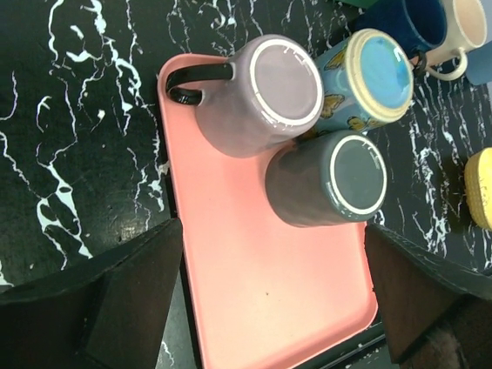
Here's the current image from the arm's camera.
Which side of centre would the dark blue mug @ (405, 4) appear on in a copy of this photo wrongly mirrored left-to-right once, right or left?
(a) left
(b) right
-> a
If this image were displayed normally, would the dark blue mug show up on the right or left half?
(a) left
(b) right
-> b
